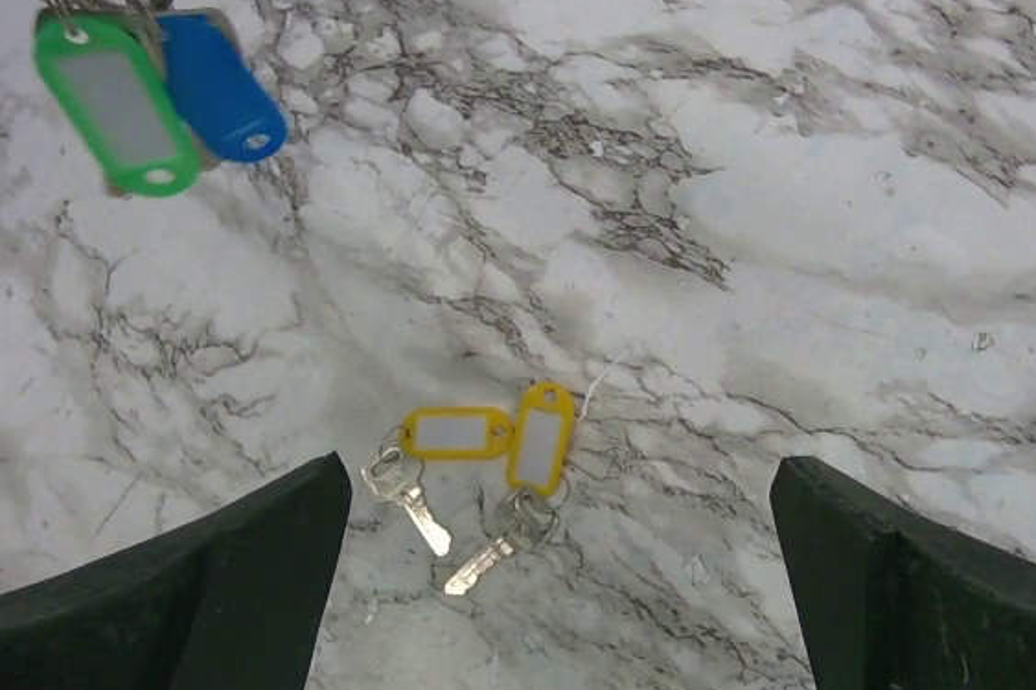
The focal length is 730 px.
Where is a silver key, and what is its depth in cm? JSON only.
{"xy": [391, 479], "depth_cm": 30.3}
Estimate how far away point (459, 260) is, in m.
0.33
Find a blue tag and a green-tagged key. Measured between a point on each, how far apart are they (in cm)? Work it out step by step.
Blue tag: pixel (214, 91), depth ≈ 17.7 cm
Green-tagged key: pixel (96, 69), depth ≈ 16.1 cm
Gap across the image ≈ 1.8 cm
Depth gap = 17.7 - 16.1 = 1.6 cm
Total distance = √(gap across the image² + depth gap²) = √(1.8² + 1.6²) = 2.4 cm
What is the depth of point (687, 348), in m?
0.30
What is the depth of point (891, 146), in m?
0.31
